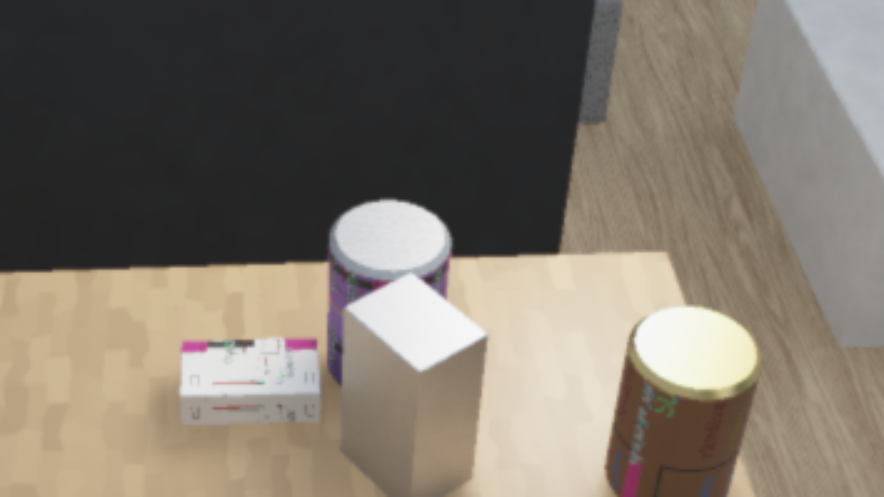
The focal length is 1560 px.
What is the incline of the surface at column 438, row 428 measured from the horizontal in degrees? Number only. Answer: 90
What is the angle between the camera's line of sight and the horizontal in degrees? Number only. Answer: 40
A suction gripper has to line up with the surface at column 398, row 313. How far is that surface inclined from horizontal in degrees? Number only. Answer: 0
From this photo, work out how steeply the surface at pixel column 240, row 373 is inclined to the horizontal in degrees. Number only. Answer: 0
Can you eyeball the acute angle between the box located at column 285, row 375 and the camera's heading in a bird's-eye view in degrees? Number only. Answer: 81
